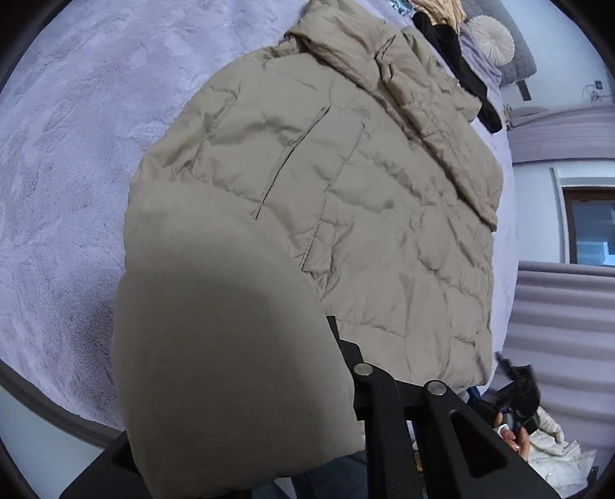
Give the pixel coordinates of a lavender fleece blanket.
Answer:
(77, 153)

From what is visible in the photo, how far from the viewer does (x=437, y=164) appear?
0.278m

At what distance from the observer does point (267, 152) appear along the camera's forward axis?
0.126 m

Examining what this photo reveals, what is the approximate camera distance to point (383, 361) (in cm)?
16.1

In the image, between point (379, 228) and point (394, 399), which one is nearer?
point (394, 399)

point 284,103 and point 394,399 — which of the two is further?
point 284,103

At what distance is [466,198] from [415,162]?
170mm

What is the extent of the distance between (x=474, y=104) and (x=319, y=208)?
48.4 centimetres

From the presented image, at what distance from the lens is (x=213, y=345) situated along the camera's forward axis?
0.063 m

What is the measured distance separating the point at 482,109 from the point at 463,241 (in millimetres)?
660

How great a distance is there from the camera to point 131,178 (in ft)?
0.315

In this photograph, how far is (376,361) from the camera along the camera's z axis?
0.157 m

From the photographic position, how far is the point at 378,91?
0.653 ft

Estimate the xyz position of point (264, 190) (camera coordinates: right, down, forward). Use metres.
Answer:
(-0.025, -0.039, 0.123)

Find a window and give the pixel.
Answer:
[592, 227]

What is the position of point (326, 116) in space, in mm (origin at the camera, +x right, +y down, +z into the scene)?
(13, -113, 160)

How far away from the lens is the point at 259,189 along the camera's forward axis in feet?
0.398

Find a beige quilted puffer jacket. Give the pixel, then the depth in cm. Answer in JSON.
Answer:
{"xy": [345, 184], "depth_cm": 15.7}

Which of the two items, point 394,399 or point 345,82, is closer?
point 394,399

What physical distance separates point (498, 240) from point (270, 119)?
691 mm
